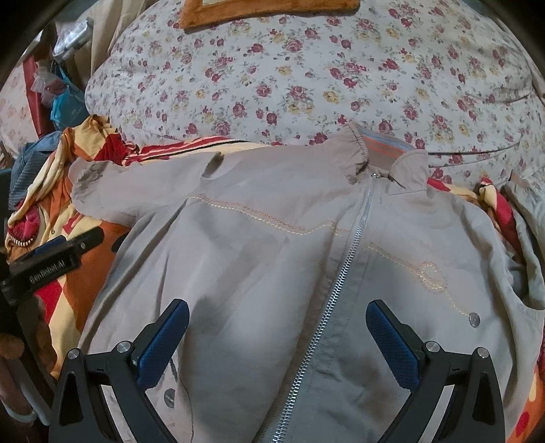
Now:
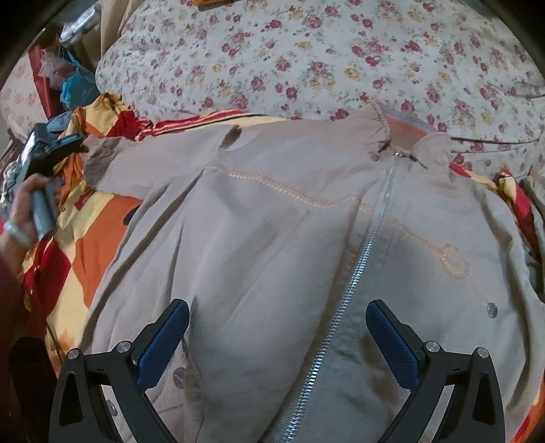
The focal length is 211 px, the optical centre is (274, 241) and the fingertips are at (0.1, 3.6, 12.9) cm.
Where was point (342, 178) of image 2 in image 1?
[320, 204]
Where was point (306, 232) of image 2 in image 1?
[284, 261]
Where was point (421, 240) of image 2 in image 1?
[398, 260]
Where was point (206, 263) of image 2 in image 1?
[190, 292]
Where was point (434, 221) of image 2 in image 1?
[412, 239]
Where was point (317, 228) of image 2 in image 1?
[295, 255]
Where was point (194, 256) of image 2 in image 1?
[179, 284]
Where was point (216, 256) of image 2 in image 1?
[200, 285]
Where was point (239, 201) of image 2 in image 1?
[221, 231]
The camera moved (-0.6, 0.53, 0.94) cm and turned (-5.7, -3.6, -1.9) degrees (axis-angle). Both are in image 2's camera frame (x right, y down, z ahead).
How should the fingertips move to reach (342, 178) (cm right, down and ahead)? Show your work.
Match in image 1: (320, 204)
Lens distortion: small
With the camera's turn undone = (320, 204) rotated by (5.7, 3.6, 1.9) degrees = (337, 183)
Parallax in x = 337 − 342 = -5 px, too small to triangulate
Depth ≈ 19.9 cm
Right of the camera ≈ 7.0 cm
Down from the camera ≈ -6.4 cm
Offset = (right, down, depth) − fingertips = (7.0, -6.4, 19.9) − (0.1, 3.6, 12.9) = (6.9, -10.0, 7.0) cm
Between the fingers? no
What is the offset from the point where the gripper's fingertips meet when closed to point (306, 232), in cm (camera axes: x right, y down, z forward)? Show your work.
Match in image 1: (284, 261)
Lens distortion: small
With the camera's turn undone = (284, 261) rotated by (5.7, 3.6, 1.9) degrees = (297, 241)
Parallax in x = 297 − 306 = -9 px, too small to triangulate
Depth ≈ 14.4 cm
Right of the camera = (x − centre x) × depth ÷ focal length = (306 − 274) × 14.4 ÷ 211 = 2.2 cm
Down from the camera = (y − centre y) × depth ÷ focal length = (232 − 241) × 14.4 ÷ 211 = -0.6 cm
Offset = (right, down, depth) − fingertips = (2.2, -0.6, 14.4) − (0.1, 3.6, 12.9) = (2.1, -4.2, 1.5) cm
Between the fingers? no
